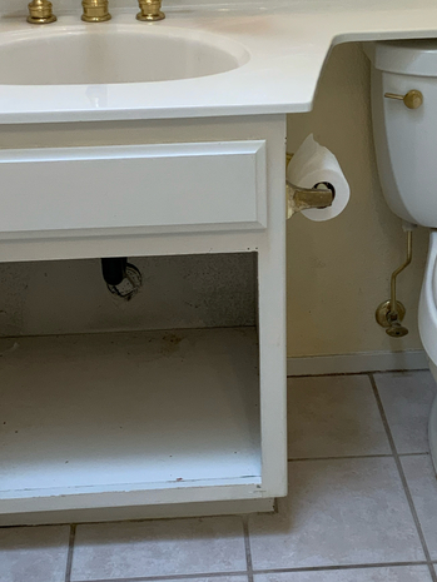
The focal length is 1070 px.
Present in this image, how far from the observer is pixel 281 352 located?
156cm

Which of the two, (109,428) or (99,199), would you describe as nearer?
(99,199)

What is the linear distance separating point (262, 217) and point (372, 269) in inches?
24.3

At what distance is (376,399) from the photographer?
203 centimetres

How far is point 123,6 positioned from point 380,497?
922 mm

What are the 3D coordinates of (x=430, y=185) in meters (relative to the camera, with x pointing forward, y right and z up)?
(1.72, 0.34, 0.17)

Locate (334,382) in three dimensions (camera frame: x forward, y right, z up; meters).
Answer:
(2.09, 0.23, -0.18)

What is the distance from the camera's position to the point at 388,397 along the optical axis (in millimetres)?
2036

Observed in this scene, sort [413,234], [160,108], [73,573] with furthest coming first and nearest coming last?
1. [413,234]
2. [73,573]
3. [160,108]

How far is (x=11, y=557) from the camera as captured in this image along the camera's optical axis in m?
1.69

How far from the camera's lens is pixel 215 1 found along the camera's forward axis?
5.83 ft

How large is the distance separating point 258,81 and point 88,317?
2.64 ft

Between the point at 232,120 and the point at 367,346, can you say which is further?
the point at 367,346

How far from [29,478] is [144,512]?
0.20 meters

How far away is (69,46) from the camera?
1.70 m

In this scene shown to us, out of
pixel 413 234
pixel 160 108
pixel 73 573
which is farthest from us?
pixel 413 234

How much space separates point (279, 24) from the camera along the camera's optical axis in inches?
66.2

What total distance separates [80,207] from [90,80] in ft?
1.29

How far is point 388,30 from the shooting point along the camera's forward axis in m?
1.60

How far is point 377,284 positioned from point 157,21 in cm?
66

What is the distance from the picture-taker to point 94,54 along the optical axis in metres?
1.71

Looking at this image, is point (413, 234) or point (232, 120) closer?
point (232, 120)

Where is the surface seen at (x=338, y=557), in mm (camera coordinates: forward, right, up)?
(1658, 187, -415)
